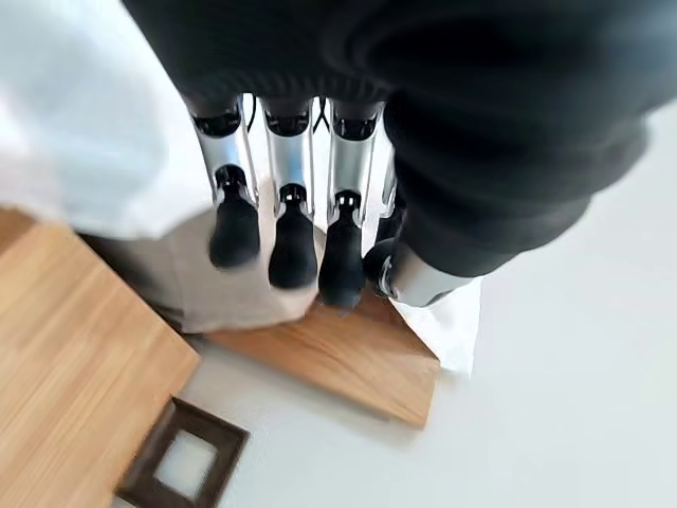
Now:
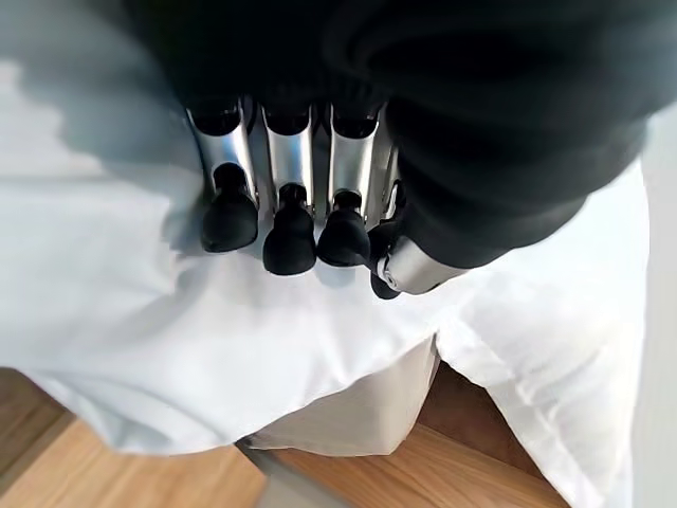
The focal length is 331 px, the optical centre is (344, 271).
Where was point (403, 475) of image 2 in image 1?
[314, 341]
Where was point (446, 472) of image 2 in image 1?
[348, 337]
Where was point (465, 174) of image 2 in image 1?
on the gripper
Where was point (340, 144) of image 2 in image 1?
on the gripper
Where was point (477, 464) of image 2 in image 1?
[373, 329]
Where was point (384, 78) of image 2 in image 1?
on the gripper
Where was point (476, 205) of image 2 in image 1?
on the gripper
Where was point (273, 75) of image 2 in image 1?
on the gripper
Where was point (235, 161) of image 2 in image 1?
on the gripper
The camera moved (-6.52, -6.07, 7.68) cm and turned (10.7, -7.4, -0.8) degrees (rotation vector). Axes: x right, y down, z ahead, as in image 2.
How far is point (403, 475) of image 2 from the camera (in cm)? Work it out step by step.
Same point in image 1: (314, 341)
Lens distortion: small
With the camera's turn undone = (314, 341) rotated by (-10.7, 7.4, 0.8) degrees = (355, 409)
Parallax in y = 409 - 475 = -66 px
Pixels from centre = 409 - 271 = 138 px
Depth = (focal length · move down - pixels from centre · move ahead) / parallax = (331 · (-6.07) - 138 · 7.68) / (-66) = (-2009.17 - 1059.84) / (-66) = -3069.01 / (-66) = 46.5 cm
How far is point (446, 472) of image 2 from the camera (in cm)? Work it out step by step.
Same point in image 1: (348, 337)
Lens distortion: small
With the camera's turn undone = (348, 337) rotated by (-10.7, 7.4, 0.8) degrees = (391, 406)
Parallax in y = 406 - 472 = -66 px
Pixels from centre = 406 - 271 = 135 px
Depth = (focal length · move down - pixels from centre · move ahead) / parallax = (331 · (-6.07) - 135 · 7.68) / (-66) = (-2009.17 - 1036.8) / (-66) = -3045.97 / (-66) = 46.2 cm
